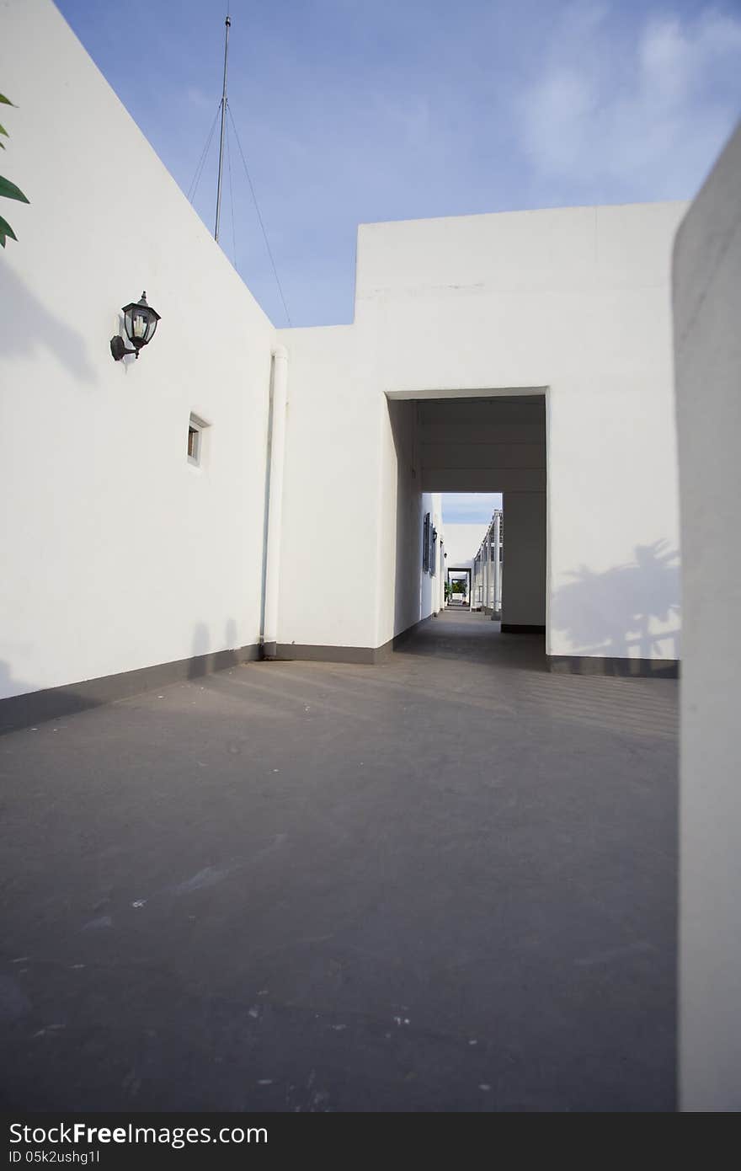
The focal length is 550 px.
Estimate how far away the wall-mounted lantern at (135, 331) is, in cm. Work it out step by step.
Edges: (144, 292), (118, 362)
Physical size ≈ 42.0 cm
Apparent size = √((144 − 118)² + (362 − 292)²) = 75 px
Depth = focal length × physical size / apparent size = 550 × 42.0 / 75 = 308.0 cm
